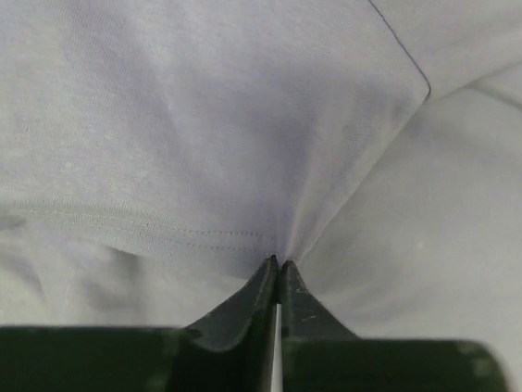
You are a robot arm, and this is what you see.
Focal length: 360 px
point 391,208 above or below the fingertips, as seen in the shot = Above.
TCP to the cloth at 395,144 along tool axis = 5.9 cm.
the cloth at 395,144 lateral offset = 5.3 cm to the right.
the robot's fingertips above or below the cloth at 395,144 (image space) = Below.
